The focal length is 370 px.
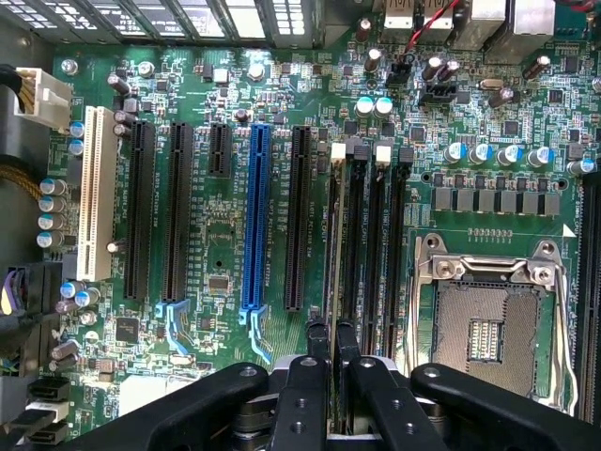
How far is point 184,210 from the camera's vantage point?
7.44 inches

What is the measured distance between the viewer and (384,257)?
0.610 feet

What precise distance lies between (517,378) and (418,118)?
5.45 inches

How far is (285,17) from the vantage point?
0.163 meters

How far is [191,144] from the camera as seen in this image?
189 millimetres

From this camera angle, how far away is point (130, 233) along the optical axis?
0.184 m

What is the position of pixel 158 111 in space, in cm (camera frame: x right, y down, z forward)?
(-7.4, -6.2, 19.3)

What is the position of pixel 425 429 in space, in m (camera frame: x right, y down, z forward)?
(0.025, 0.040, 0.073)

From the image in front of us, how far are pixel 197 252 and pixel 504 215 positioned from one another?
0.516 ft

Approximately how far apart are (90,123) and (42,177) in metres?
0.045

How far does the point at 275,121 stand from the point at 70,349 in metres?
0.161

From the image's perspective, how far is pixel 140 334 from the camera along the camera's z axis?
0.640 ft

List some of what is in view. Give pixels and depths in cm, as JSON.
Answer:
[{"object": "motherboard", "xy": [211, 226], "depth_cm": 19.3}, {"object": "ram", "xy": [333, 246], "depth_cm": 18.6}]

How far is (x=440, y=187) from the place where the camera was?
0.181 meters

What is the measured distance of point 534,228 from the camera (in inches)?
7.19
